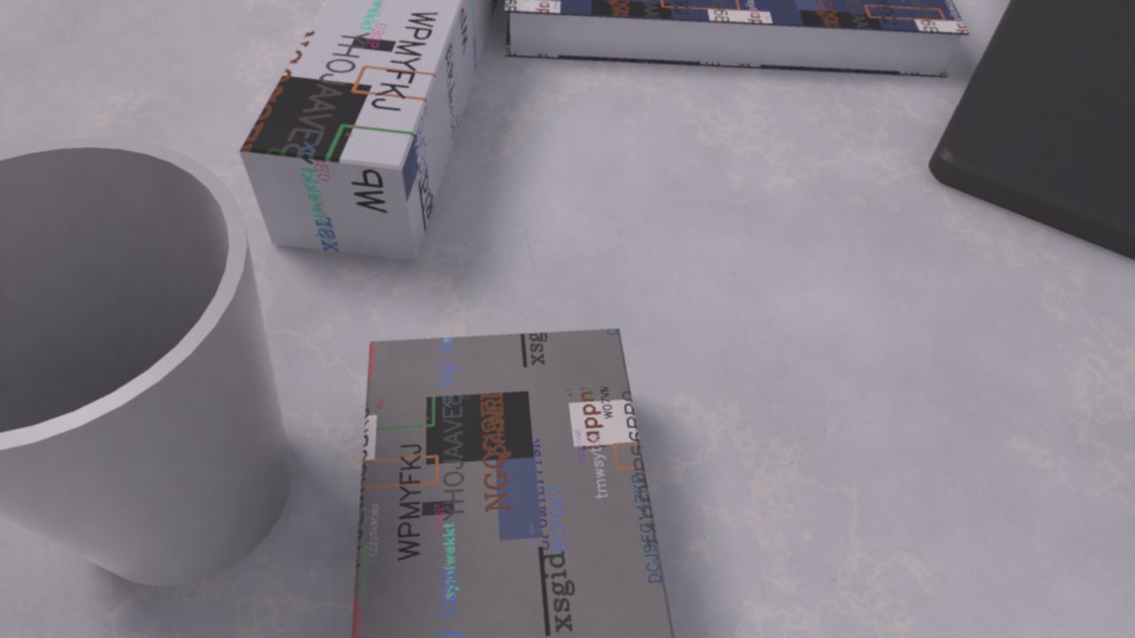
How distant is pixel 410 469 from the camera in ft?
0.571

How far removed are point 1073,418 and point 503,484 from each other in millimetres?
167

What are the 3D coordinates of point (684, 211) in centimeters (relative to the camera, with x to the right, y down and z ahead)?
(4.0, -3.7, 26.9)

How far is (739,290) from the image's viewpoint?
0.249 metres

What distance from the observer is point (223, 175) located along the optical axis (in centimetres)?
26.9

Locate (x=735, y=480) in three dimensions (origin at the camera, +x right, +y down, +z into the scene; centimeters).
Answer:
(4.4, 4.3, 20.8)

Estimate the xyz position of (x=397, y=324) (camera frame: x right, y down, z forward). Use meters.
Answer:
(-0.050, 0.002, 0.234)

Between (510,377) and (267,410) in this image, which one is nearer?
(267,410)

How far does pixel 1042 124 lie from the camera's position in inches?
11.39

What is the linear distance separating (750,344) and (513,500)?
3.86 inches

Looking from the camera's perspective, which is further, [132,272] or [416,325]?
[416,325]

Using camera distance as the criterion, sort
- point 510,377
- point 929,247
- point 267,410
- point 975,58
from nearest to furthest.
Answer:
point 267,410
point 510,377
point 929,247
point 975,58

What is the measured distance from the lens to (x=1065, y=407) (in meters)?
0.227

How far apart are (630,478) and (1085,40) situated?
0.292m

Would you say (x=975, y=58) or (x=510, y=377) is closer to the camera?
(x=510, y=377)

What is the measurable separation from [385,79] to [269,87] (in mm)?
82

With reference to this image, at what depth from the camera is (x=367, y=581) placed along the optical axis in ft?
0.520

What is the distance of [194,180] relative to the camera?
0.150 metres

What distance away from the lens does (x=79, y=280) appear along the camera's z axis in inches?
6.76

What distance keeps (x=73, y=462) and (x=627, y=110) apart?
0.751ft

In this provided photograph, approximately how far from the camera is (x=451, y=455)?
0.177m

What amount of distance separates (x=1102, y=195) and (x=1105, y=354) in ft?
0.201

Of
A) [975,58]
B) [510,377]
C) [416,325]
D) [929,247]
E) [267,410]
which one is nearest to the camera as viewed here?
[267,410]
